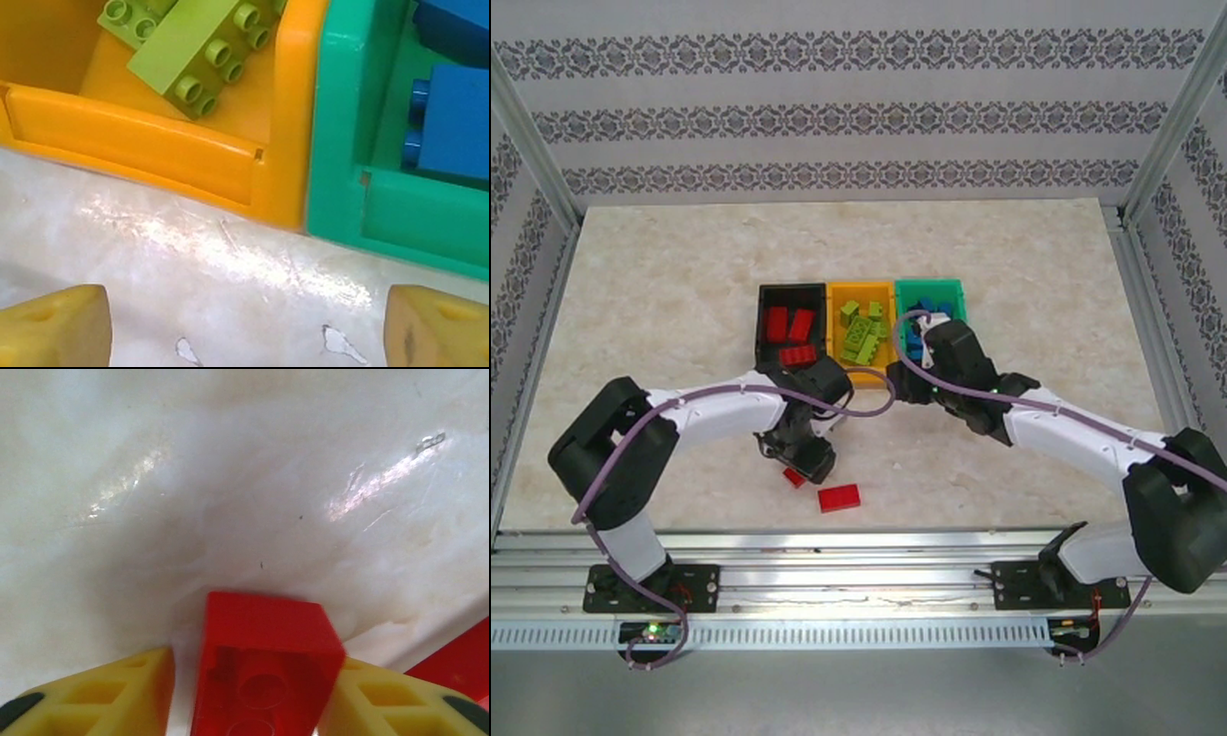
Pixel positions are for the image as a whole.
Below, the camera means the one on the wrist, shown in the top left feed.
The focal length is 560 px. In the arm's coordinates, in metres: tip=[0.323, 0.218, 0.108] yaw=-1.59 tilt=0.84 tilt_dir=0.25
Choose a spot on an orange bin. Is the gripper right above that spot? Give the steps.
Orange bin: at (147, 148)
Where the gripper would land: (333, 309)
Error right in the picture ≈ -0.049 m
Error up in the picture ≈ 0.047 m
Picture right, in the arm's axes = (cos(yaw), sin(yaw)) = (cos(-1.59), sin(-1.59)) = (-0.019, -1.000)
Picture up, in the arm's axes = (-sin(yaw), cos(yaw)) = (1.000, -0.019)
Move = error right * picture right + error up * picture up = -0.049 * (-0.019, -1.000) + 0.047 * (1.000, -0.019) = (0.048, 0.048) m
Goal = tip + move = (0.323, 0.218) + (0.048, 0.048) = (0.371, 0.266) m
Distance to move = sqrt(0.048^2 + 0.048^2) = 0.068 m
Lined up (within 0.02 m)? 0.068 >= 0.02, so no
